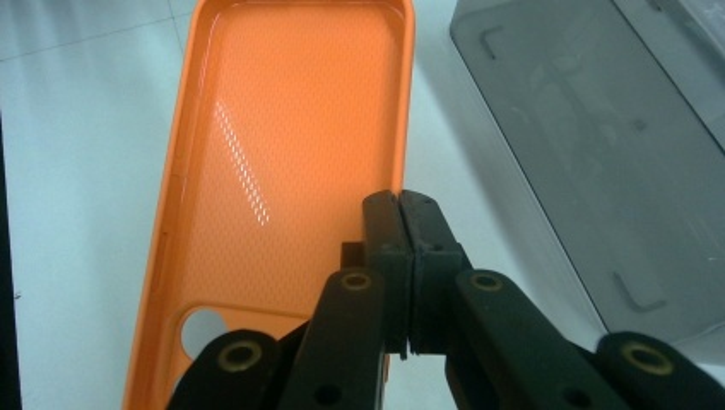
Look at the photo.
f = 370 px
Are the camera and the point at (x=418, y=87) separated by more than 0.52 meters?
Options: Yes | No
No
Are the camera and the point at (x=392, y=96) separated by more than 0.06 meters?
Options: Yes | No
Yes
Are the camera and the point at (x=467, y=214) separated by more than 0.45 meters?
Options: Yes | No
No
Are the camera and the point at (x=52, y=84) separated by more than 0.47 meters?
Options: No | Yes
No
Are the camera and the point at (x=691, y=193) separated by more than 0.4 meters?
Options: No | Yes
No
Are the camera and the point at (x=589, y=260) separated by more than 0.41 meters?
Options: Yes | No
No
